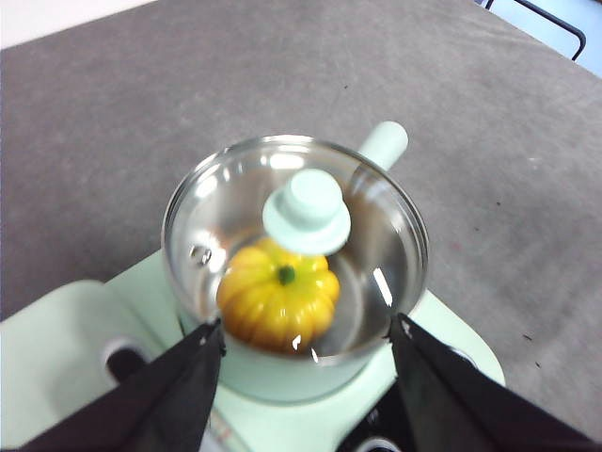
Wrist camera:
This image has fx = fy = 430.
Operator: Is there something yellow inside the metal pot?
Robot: Yes, there is.
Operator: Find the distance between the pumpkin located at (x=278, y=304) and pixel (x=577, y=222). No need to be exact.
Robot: 0.41 meters
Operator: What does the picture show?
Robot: A shiny metal pot with a pale green handle holds a yellow pumpkin-like item and a pale green knobbed piece, with dark gripper fingers in front.
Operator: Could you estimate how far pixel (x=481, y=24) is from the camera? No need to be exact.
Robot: 0.72 meters
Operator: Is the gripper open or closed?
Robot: It's open.
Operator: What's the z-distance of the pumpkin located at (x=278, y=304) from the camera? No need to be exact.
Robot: 0.27 meters
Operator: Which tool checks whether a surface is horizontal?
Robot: A spirit level.
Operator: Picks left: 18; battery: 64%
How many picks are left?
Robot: There are 18 picks left.
